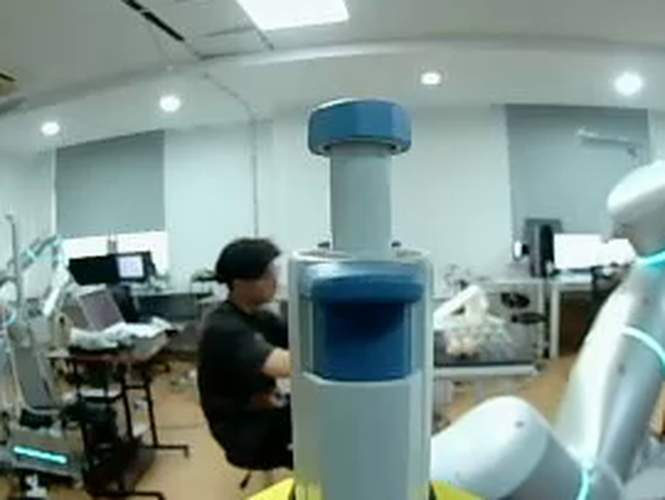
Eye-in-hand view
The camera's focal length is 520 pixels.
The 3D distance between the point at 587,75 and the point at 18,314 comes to 15.0 feet.
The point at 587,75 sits 13.0 feet from the camera.
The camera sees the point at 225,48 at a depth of 12.0 feet.
